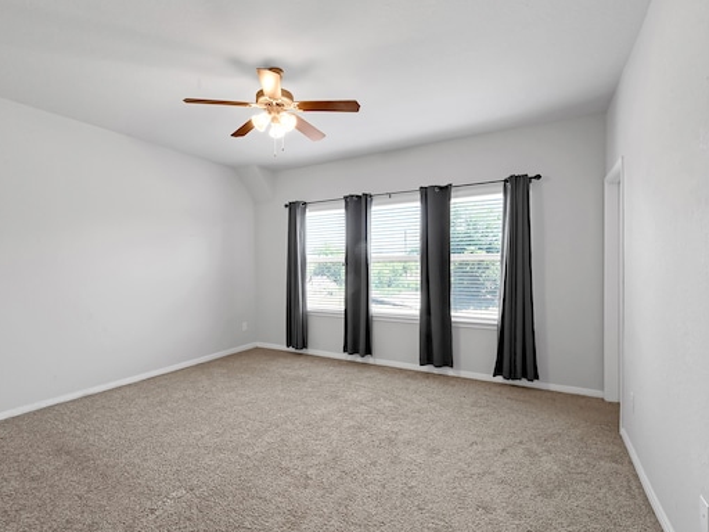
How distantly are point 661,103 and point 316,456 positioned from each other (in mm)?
2649

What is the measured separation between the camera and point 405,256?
4.62 meters

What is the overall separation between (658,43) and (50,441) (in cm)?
426

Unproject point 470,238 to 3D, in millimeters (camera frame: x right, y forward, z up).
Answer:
(1196, 4252, 281)

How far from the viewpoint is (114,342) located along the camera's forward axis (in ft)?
12.2

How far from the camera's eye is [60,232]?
329cm

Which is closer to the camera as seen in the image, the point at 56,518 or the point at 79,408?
the point at 56,518

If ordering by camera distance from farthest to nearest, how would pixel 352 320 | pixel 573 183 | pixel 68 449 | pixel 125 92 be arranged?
1. pixel 352 320
2. pixel 573 183
3. pixel 125 92
4. pixel 68 449

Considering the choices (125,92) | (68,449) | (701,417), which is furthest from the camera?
(125,92)

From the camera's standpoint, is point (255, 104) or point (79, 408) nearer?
point (255, 104)

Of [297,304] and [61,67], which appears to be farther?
[297,304]

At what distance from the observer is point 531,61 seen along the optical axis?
2706 mm

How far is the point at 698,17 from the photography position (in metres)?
1.55

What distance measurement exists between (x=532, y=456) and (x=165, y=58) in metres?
3.42

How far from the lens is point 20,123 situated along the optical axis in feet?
9.90

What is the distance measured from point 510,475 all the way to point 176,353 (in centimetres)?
364

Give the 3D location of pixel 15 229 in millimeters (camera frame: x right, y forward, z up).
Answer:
(-2775, 2984, 300)

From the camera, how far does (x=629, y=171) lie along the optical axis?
8.86ft

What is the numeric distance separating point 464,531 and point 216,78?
3046 mm

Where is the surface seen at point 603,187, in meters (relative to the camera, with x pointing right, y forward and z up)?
(2.19, 3.69, 0.69)

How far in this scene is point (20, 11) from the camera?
6.38 feet

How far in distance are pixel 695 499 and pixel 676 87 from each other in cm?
163

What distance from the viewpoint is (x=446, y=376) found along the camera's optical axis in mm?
4278
